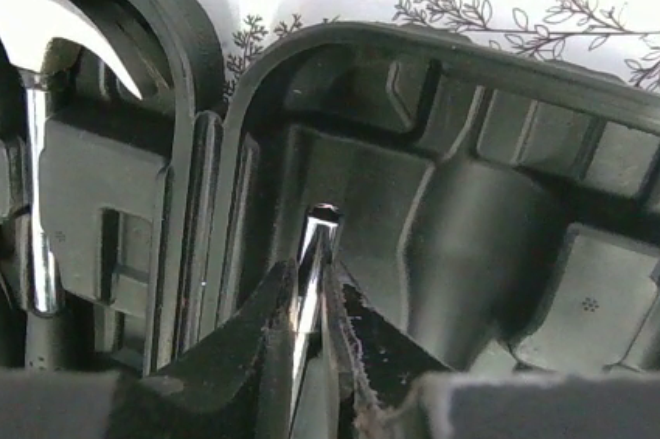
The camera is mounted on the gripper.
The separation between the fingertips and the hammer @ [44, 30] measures 0.089 meters.
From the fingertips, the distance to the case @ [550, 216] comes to 0.057 meters.
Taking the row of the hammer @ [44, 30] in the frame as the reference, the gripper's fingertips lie below it.
